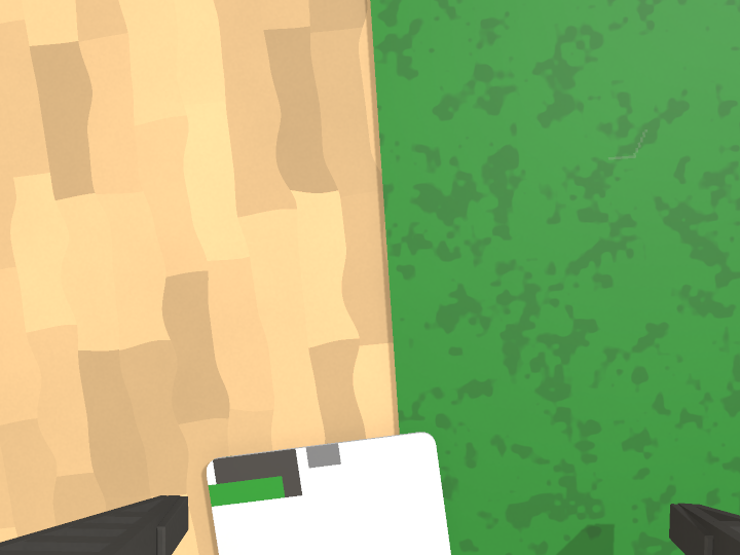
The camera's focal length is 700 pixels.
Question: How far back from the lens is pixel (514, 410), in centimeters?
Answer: About 16.1 centimeters.

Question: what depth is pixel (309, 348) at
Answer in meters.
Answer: About 0.164 meters.

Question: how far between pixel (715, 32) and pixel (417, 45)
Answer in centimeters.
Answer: About 6.5 centimeters.

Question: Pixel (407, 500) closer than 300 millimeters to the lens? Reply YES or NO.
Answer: YES.

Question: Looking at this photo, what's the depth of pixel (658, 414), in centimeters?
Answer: About 16.0 centimeters.

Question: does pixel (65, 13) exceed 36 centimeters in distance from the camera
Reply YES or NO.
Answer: NO.

